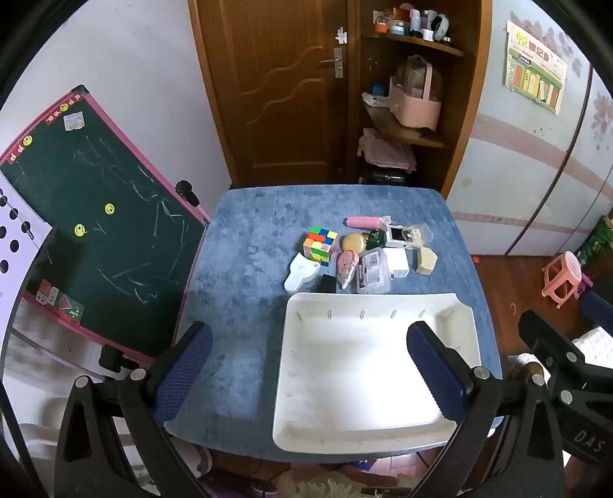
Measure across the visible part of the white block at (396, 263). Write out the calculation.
Physical span ≈ 6.2 cm
Endpoints: (393, 247), (399, 277)
Span in pixels = √((399 − 393)² + (277 − 247)²) = 31 px
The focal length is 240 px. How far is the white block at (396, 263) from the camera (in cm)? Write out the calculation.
Depth = focal length × physical span ÷ span in pixels = 240 × 6.2 ÷ 31 = 48.0 cm
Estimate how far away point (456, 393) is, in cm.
5.9
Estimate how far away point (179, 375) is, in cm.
7.4
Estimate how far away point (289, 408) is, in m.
0.323
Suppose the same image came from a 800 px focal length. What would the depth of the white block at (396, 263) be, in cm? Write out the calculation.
Depth = focal length × physical span ÷ span in pixels = 800 × 6.2 ÷ 31 = 160.0 cm
